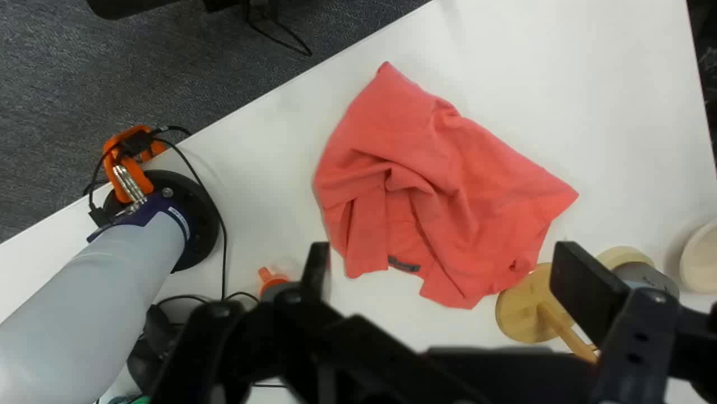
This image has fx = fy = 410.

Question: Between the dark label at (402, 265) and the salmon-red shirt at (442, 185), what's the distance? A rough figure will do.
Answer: 16 cm

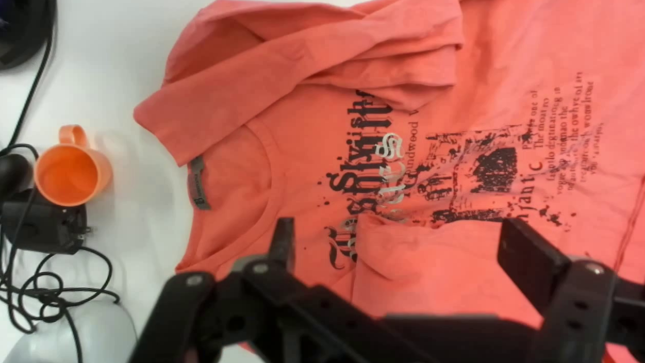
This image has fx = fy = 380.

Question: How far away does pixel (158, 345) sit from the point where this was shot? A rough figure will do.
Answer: 8 cm

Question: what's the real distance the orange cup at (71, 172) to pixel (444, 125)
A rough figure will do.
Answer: 37 cm

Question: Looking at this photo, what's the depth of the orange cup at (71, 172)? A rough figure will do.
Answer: 39 cm

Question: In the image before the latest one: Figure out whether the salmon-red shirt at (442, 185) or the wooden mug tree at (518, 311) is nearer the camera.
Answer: The salmon-red shirt

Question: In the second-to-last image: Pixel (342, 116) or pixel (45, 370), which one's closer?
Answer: Pixel (45, 370)

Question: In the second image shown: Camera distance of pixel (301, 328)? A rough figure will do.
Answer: 9 cm

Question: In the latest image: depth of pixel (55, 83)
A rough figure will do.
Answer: 38 cm

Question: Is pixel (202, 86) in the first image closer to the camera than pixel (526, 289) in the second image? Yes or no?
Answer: No

